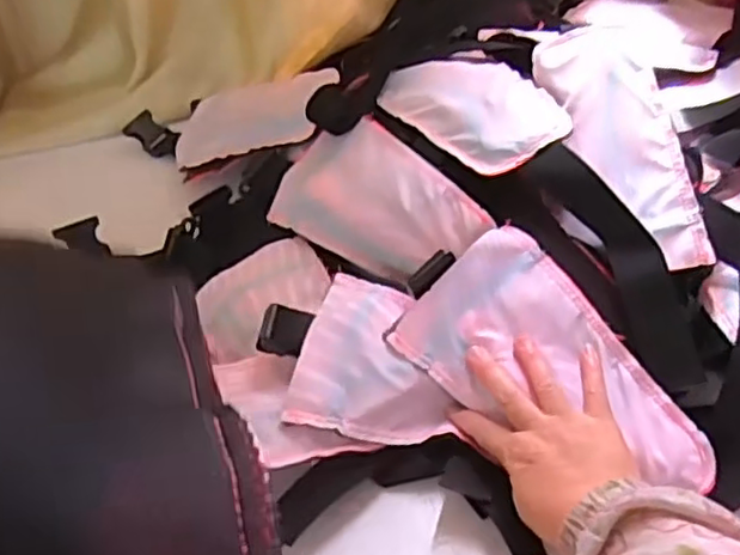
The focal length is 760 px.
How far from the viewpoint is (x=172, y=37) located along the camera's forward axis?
40.33 inches

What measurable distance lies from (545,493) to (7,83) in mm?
1058

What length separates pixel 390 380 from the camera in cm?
57.9

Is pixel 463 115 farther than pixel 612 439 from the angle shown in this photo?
Yes

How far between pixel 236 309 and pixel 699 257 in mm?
394

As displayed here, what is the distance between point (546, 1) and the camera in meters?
1.03

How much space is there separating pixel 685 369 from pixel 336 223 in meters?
0.33

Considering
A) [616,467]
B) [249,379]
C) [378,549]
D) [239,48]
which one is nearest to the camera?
[616,467]

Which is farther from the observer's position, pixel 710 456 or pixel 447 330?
pixel 447 330

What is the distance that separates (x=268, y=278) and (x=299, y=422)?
0.19 meters

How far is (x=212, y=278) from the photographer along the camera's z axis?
72.0 centimetres

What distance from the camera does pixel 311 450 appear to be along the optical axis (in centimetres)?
56.3

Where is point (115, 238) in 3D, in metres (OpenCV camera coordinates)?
(-0.269, -0.041, 0.804)

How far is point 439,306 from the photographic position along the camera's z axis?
1.928 feet

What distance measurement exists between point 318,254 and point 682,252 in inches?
12.84

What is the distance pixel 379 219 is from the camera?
0.68 metres

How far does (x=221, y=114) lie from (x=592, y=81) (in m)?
0.47

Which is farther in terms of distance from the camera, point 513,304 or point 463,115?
point 463,115

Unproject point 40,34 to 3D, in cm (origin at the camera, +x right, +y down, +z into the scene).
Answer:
(-50.6, -37.3, 117.0)

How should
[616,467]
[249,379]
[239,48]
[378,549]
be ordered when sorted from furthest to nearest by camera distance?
[239,48], [249,379], [378,549], [616,467]

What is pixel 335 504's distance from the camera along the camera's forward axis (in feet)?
1.87

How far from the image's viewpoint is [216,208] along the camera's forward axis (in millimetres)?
796

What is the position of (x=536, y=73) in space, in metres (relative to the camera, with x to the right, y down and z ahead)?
(0.149, -0.183, 0.677)
